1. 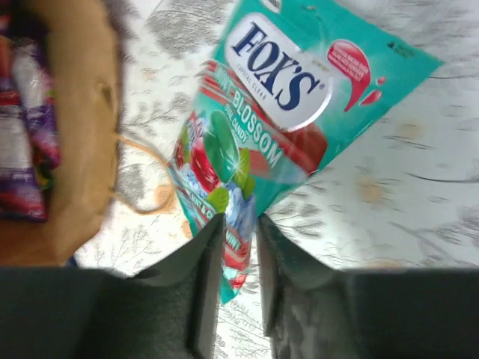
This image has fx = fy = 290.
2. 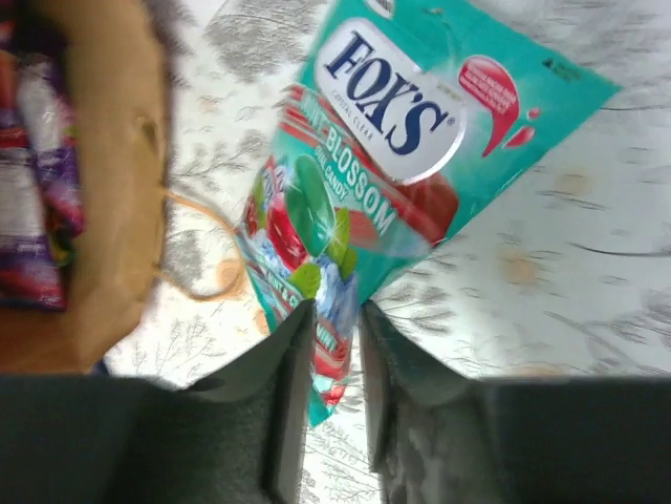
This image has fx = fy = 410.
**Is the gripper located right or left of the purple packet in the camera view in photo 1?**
Right.

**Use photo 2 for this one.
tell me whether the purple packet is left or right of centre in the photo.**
Left.

